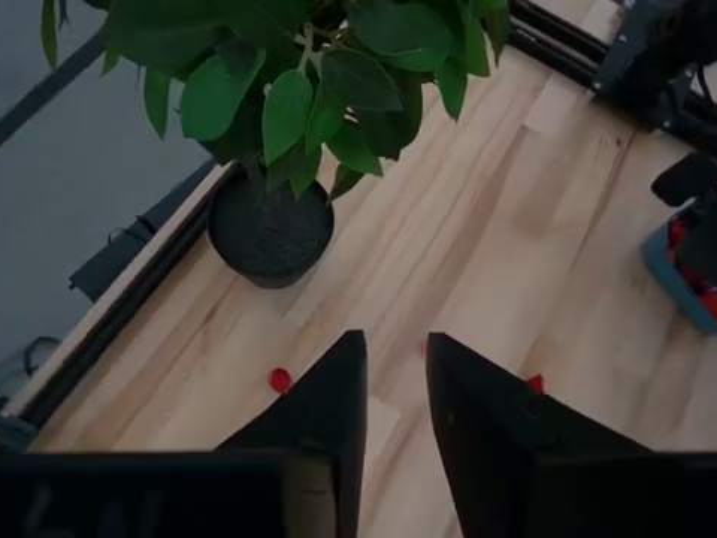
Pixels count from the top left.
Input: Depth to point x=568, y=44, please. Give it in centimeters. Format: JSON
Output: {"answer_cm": 72.9}
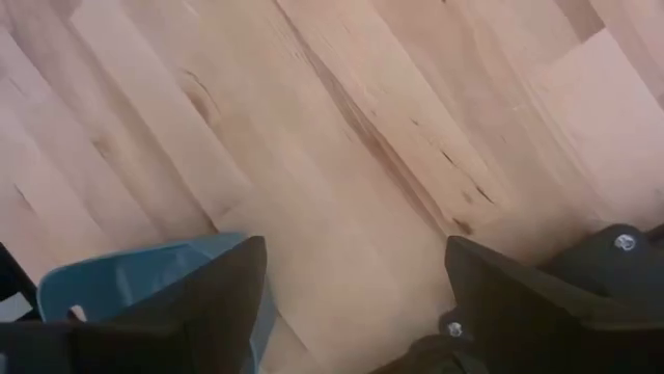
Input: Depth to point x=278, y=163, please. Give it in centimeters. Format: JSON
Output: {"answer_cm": 24.0}
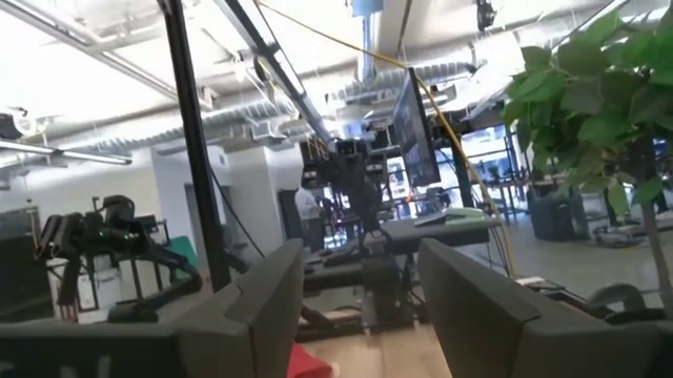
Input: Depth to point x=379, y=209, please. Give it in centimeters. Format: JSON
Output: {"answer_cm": 76.9}
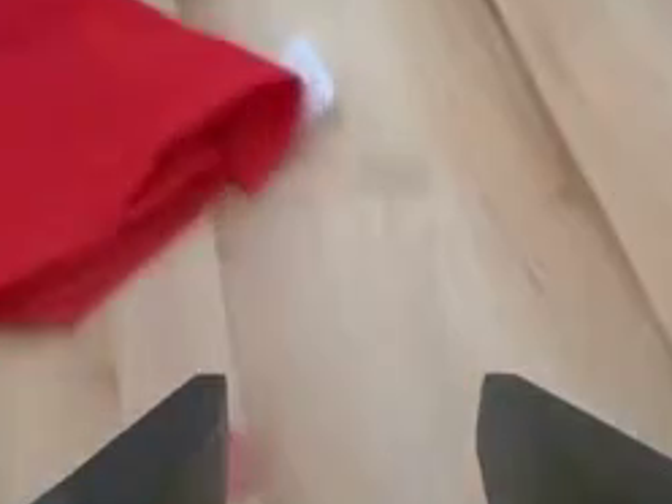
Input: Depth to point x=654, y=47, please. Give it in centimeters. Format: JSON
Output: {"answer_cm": 33.9}
